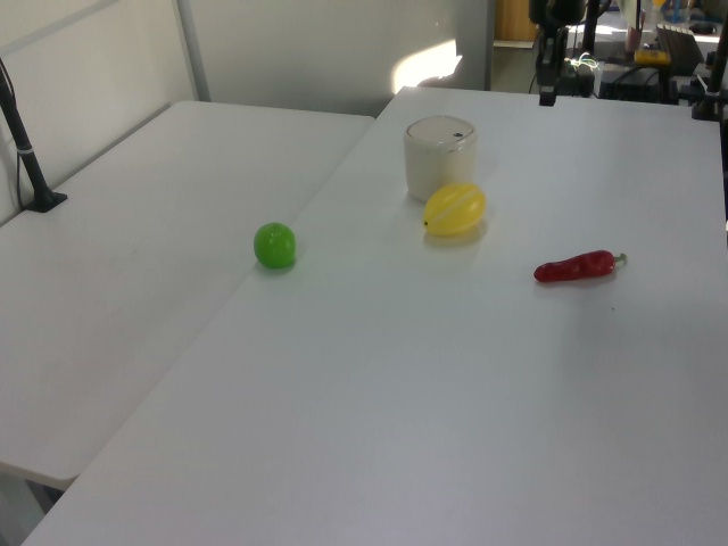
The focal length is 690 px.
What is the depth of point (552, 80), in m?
0.969
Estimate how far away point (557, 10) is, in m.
0.911
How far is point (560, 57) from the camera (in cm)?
96.7
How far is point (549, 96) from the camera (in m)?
1.010
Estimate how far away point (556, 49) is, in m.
0.947
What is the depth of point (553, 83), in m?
0.977
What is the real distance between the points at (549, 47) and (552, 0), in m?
0.060
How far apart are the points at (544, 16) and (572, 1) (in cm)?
3.9
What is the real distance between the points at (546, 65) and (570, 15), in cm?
6.8
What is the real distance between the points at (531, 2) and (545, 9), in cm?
2.5
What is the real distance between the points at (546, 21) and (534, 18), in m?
0.020
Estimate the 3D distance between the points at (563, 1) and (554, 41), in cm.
5.2
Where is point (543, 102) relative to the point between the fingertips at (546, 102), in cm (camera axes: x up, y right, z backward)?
-0.3, -0.9, 1.3
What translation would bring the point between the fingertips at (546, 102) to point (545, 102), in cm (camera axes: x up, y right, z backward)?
-0.4, -0.6, 1.5
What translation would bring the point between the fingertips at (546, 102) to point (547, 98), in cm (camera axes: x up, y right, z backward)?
0.1, -0.4, 2.2
